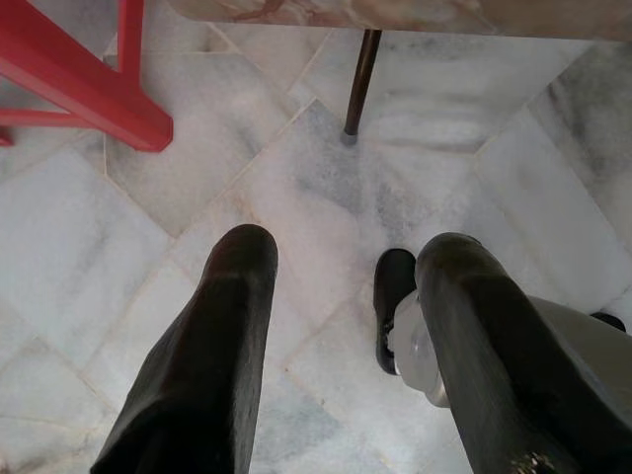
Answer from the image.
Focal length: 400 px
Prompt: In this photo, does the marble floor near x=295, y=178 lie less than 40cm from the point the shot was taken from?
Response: No.

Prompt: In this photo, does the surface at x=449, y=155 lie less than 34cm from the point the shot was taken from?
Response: No.

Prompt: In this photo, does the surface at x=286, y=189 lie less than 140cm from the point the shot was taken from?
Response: Yes.

